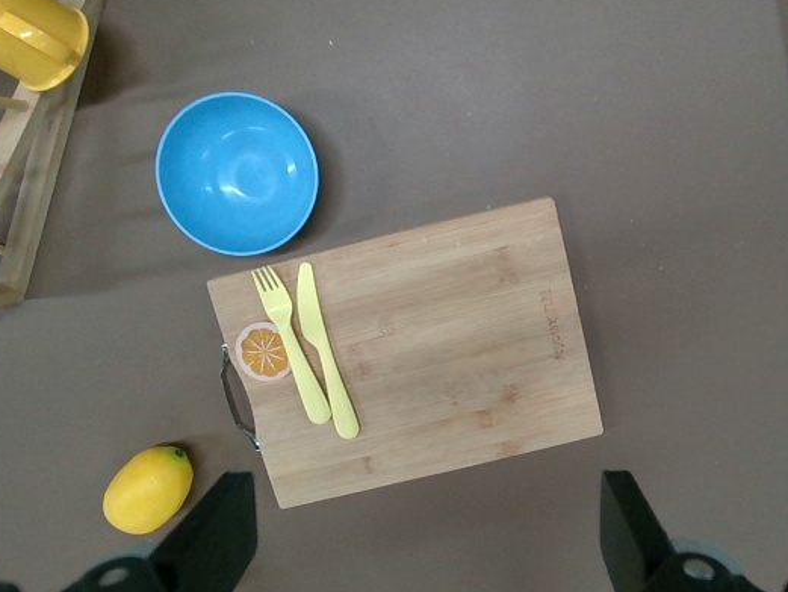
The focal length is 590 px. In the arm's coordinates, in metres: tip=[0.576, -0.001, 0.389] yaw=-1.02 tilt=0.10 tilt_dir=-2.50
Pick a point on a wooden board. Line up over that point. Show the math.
Wooden board: at (452, 315)
Where the gripper would land: (451, 253)
Error right in the image ≈ 0.000 m
Error up in the image ≈ -0.059 m
Image right, in the arm's axes = (cos(yaw), sin(yaw)) = (cos(-1.02), sin(-1.02)) = (0.523, -0.852)
Image up, in the arm's axes = (-sin(yaw), cos(yaw)) = (0.852, 0.523)
Move = error right * image right + error up * image up = 0.000 * (0.523, -0.852) + (-0.059) * (0.852, 0.523) = (-0.050, -0.031) m
Goal = tip + move = (0.576, -0.001) + (-0.050, -0.031) = (0.526, -0.032) m
Length of the move = sqrt((-0.050)^2 + (-0.031)^2) = 0.059 m
Lined up before moving (within 0.02 m)? 0.059 >= 0.02, so no
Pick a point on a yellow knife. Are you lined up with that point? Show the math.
Yellow knife: at (307, 302)
Where the gripper would land: (451, 253)
Error right in the image ≈ -0.132 m
Error up in the image ≈ -0.042 m
Image right, in the arm's axes = (cos(yaw), sin(yaw)) = (cos(-1.02), sin(-1.02)) = (0.523, -0.852)
Image up, in the arm's axes = (-sin(yaw), cos(yaw)) = (0.852, 0.523)
Move = error right * image right + error up * image up = -0.132 * (0.523, -0.852) + (-0.042) * (0.852, 0.523) = (-0.105, 0.090) m
Goal = tip + move = (0.576, -0.001) + (-0.105, 0.090) = (0.471, 0.089) m
Length of the move = sqrt((-0.105)^2 + 0.090^2) = 0.138 m
Lined up (within 0.02 m)? 0.138 >= 0.02, so no
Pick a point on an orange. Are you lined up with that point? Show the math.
Orange: at (260, 353)
Where the gripper would land: (451, 253)
Error right in the image ≈ -0.179 m
Error up in the image ≈ -0.089 m
Image right, in the arm's axes = (cos(yaw), sin(yaw)) = (cos(-1.02), sin(-1.02)) = (0.523, -0.852)
Image up, in the arm's axes = (-sin(yaw), cos(yaw)) = (0.852, 0.523)
Move = error right * image right + error up * image up = -0.179 * (0.523, -0.852) + (-0.089) * (0.852, 0.523) = (-0.169, 0.106) m
Goal = tip + move = (0.576, -0.001) + (-0.169, 0.106) = (0.407, 0.105) m
Length of the move = sqrt((-0.169)^2 + 0.106^2) = 0.199 m
Lined up (within 0.02 m)? 0.199 >= 0.02, so no
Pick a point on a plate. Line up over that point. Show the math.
Plate: at (238, 173)
Where the gripper would land: (451, 253)
Error right in the image ≈ -0.188 m
Error up in the image ≈ 0.077 m
Image right, in the arm's axes = (cos(yaw), sin(yaw)) = (cos(-1.02), sin(-1.02)) = (0.523, -0.852)
Image up, in the arm's axes = (-sin(yaw), cos(yaw)) = (0.852, 0.523)
Move = error right * image right + error up * image up = -0.188 * (0.523, -0.852) + 0.077 * (0.852, 0.523) = (-0.033, 0.200) m
Goal = tip + move = (0.576, -0.001) + (-0.033, 0.200) = (0.543, 0.199) m
Length of the move = sqrt((-0.033)^2 + 0.200^2) = 0.203 m
Lined up before moving (within 0.02 m)? 0.203 >= 0.02, so no
